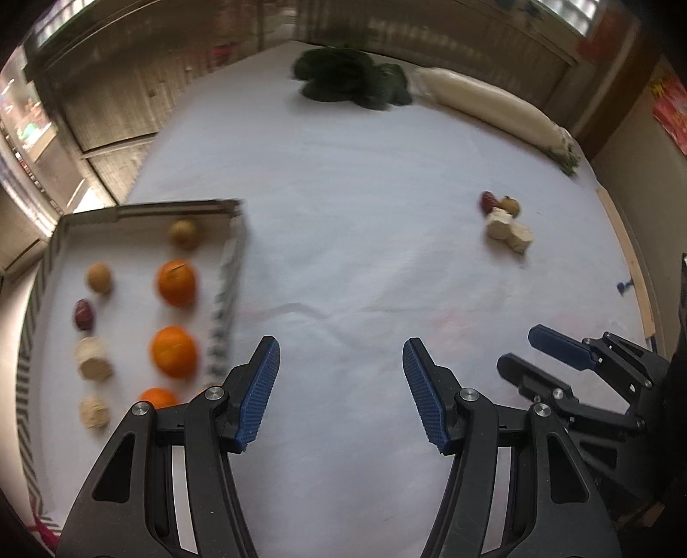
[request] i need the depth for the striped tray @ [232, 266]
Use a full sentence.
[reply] In camera coordinates, the striped tray @ [232, 266] has a depth of 161 mm.
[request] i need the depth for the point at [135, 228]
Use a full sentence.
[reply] In camera coordinates, the point at [135, 228] has a depth of 178 mm.
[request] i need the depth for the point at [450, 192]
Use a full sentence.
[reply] In camera coordinates, the point at [450, 192] has a depth of 244 mm.
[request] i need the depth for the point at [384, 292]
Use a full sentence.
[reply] In camera coordinates, the point at [384, 292] has a depth of 191 mm.
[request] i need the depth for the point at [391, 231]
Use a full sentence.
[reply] In camera coordinates, the point at [391, 231] has a depth of 214 mm.
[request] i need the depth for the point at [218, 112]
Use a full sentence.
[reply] In camera coordinates, the point at [218, 112] has a depth of 273 mm.
